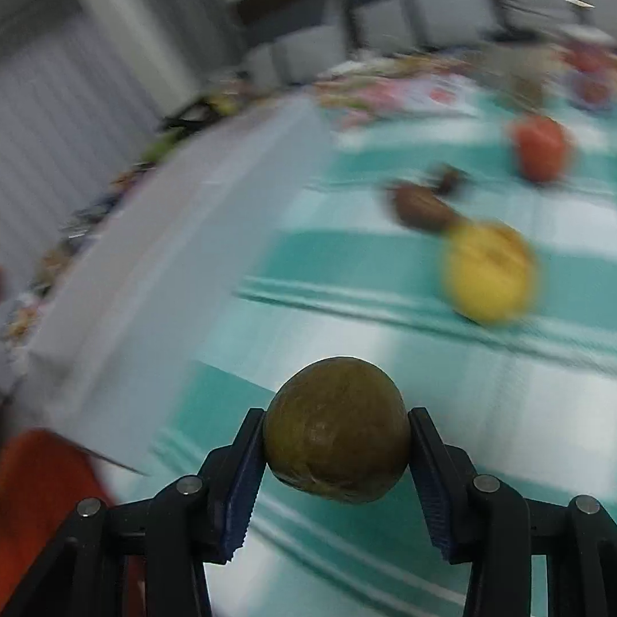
Cutting away the image from the bottom up, is the yellow fruit at (490, 264) gone before the red fruit at (541, 142)?
yes
Would the yellow fruit at (490, 264) need a longer hook than the brownish-green fruit at (334, 427) to pull it in to the camera?
yes
As the camera sees it, on which side, left or right, is the yellow fruit at (490, 264) free to be touched without a sideways swipe also catching the brownish-green fruit at (334, 427)?
right
If a function returns true when its first argument is nearer the camera, does `check(the red fruit at (541, 142), the brownish-green fruit at (334, 427))` return true?
no
If the teal striped cloth at (598, 412) is the target, which direction of camera turn would worsen the aim, right or left?
left
To put the yellow fruit at (490, 264) dead centre, is aiming the camera a bit more to the right the correct fix?
yes
